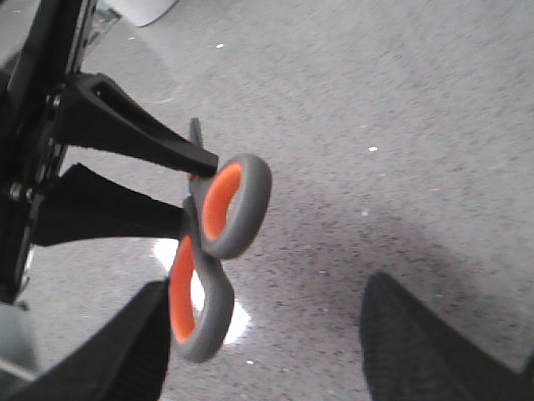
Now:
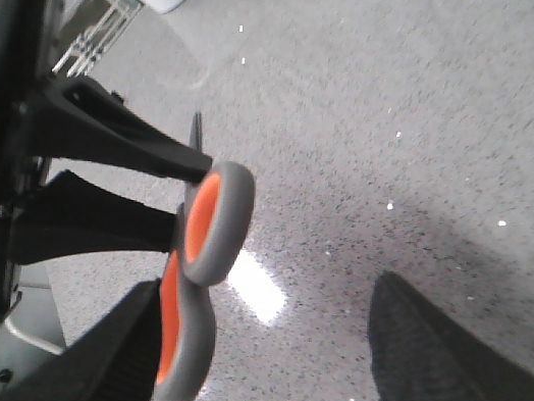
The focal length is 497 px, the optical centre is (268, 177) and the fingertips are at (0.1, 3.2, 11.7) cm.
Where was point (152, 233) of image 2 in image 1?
[160, 222]
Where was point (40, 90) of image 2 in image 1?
[71, 84]
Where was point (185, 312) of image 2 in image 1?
[207, 282]
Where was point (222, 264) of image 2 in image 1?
[245, 241]
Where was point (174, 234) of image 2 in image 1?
[183, 223]
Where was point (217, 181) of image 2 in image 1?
[237, 170]
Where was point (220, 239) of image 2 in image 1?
[245, 218]
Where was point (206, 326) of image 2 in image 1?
[225, 294]
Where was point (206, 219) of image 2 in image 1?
[225, 203]
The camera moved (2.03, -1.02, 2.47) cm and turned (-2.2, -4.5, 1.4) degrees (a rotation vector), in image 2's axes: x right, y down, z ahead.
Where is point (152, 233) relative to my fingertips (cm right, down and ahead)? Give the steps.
Match in image 1: (160, 222)
Lens distortion: small
Without the rotation = (160, 222) rotated by (2.2, 4.5, -1.4) degrees = (201, 204)
Parallax in x = 201 − 152 = 49 px
Pixels from centre = 201 − 268 = -67 px
Depth = (focal length × move right − pixels from centre × move ahead) / parallax = (497 × 2.03 − (-67) × 2.47) / 49 = (1008.91 − (-165.49)) / 49 = 1174.4 / 49 = 24.0 cm
Right of the camera = (x − centre x) × depth / focal length = (152 − 268) × 24.0 / 497 = -5.6 cm
Down from the camera = (y − centre y) × depth / focal length = (233 − 177) × 24.0 / 497 = 2.7 cm
Offset = (right, down, depth) − fingertips = (-5.6, 2.7, 24.0) − (0.1, 3.2, 11.7) = (-5.7, -0.5, 12.3) cm
Between the fingers? no
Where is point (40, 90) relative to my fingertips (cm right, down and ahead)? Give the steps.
Match in image 1: (71, 84)
Lens distortion: small
Without the rotation = (71, 84) rotated by (2.2, 4.5, -1.4) degrees = (111, 71)
Parallax in x = 111 − 40 = 71 px
Pixels from centre = 111 − 268 = -157 px
Depth = (focal length × move right − pixels from centre × move ahead) / parallax = (497 × 2.03 − (-157) × 2.47) / 71 = (1008.91 − (-387.79)) / 71 = 1396.7 / 71 = 19.7 cm
Right of the camera = (x − centre x) × depth / focal length = (40 − 268) × 19.7 / 497 = -9.0 cm
Down from the camera = (y − centre y) × depth / focal length = (90 − 177) × 19.7 / 497 = -3.4 cm
Offset = (right, down, depth) − fingertips = (-9.0, -3.4, 19.7) − (0.1, 3.2, 11.7) = (-9.1, -6.6, 8.0) cm
Between the fingers? no
